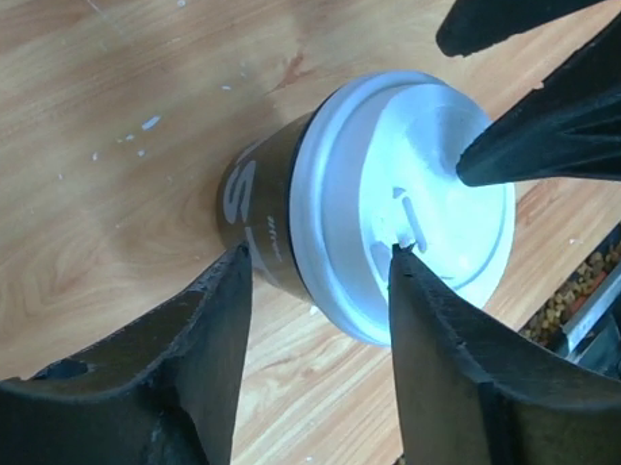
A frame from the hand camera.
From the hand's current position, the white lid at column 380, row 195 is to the right.
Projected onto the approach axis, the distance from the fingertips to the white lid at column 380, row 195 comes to 2.3 cm.
